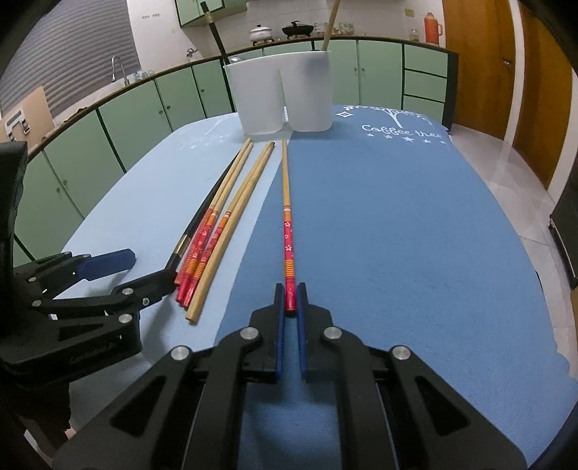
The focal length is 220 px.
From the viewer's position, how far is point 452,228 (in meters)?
0.145

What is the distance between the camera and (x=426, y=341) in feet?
0.314

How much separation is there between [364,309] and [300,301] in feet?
0.136

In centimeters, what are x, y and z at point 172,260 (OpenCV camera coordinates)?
(-9.2, 1.9, 15.5)

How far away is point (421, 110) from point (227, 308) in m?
2.020

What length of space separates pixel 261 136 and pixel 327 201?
18.8cm

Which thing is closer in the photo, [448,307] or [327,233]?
[448,307]

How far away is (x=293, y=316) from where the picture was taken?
11.8 cm

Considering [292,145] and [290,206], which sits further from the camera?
[292,145]

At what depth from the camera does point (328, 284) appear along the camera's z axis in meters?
0.131

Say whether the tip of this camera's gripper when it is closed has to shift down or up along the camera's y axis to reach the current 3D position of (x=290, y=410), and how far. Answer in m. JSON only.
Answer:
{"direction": "down", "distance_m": 0.049}

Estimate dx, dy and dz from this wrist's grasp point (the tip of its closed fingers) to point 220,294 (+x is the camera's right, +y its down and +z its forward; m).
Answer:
(-0.046, 0.001, 0.007)

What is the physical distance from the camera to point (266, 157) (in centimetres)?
25.0

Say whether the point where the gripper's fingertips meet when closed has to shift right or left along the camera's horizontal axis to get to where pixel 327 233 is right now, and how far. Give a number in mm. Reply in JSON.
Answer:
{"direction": "right", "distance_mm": 26}

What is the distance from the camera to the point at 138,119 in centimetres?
109.9

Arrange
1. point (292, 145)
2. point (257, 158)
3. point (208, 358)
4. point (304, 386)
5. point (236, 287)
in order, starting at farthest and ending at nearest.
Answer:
point (292, 145), point (257, 158), point (236, 287), point (304, 386), point (208, 358)

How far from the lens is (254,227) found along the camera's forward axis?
0.174 m

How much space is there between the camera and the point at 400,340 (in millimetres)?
100

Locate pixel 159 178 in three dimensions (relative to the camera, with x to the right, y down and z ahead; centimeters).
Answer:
(-18.7, -8.3, 27.2)

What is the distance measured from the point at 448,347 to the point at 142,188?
0.378m

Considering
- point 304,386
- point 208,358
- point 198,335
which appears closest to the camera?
point 208,358

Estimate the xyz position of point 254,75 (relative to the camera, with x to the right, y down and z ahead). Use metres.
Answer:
(-0.049, -0.220, 0.241)

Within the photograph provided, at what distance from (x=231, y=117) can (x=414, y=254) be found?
1.440ft

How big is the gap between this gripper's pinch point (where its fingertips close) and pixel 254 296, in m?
0.023

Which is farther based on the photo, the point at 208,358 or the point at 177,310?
the point at 177,310

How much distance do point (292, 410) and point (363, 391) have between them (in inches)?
2.26

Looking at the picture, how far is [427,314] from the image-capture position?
0.106m
